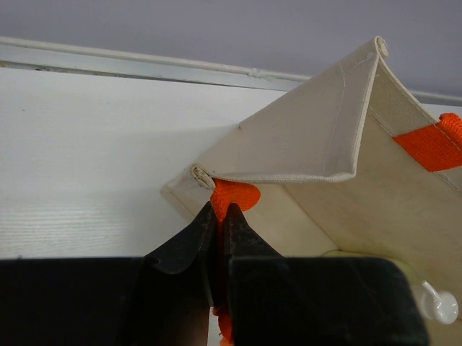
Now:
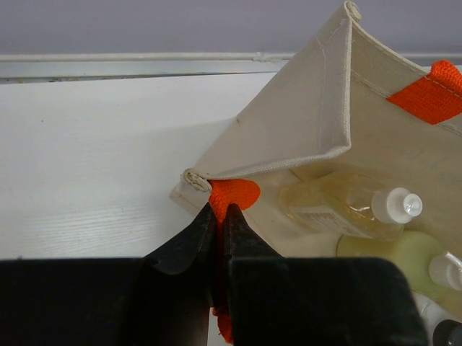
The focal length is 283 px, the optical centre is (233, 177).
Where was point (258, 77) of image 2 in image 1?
[252, 92]
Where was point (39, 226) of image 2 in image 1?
[6, 223]
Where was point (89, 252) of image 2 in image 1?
[59, 255]
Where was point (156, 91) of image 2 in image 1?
[149, 94]
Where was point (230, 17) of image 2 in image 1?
[232, 31]
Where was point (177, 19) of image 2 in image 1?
[179, 25]
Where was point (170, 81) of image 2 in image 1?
[164, 86]
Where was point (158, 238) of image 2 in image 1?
[136, 245]
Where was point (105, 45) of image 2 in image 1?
[100, 40]
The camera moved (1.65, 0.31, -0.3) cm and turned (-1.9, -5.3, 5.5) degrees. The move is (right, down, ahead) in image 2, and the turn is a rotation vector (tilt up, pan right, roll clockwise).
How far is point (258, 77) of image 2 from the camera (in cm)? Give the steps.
In image 1: (252, 92)
Lens distortion: small
With the camera's turn undone = (252, 92) rotated by (1.9, 5.3, -5.5) degrees = (270, 78)
Shift in x = 270 - 258 = 12 px
Pixels from centre = 270 - 233 = 37 px
Depth = (focal length · move right - pixels from centre · move ahead) / shift = (283 · 1.65 - 37 · (-0.3)) / 12 = (466.95 - (-11.1)) / 12 = 478.05 / 12 = 39.8 cm
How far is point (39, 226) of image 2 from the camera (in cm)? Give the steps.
In image 1: (6, 223)
Lens distortion: small
With the camera's turn undone = (6, 223) rotated by (1.9, 5.3, -5.5) degrees = (52, 230)
Shift in x = 52 - 39 = 13 px
Pixels from centre = 52 - 233 = -181 px
Depth = (focal length · move right - pixels from centre · move ahead) / shift = (283 · 1.65 - (-181) · (-0.3)) / 13 = (466.95 - 54.3) / 13 = 412.65 / 13 = 31.7 cm
